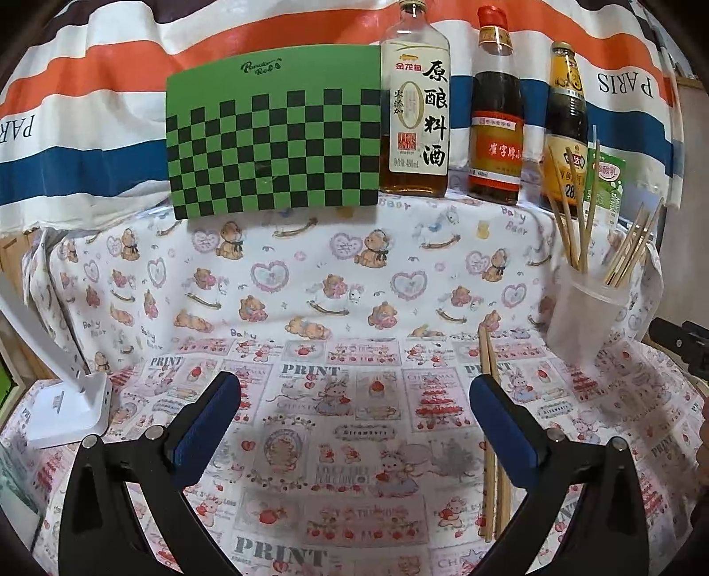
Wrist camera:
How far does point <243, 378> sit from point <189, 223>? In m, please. ~0.153 meters.
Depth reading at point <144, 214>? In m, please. ~0.232 meters.
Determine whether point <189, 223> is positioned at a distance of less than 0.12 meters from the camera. Nope.
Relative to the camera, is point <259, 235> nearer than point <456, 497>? Nope.
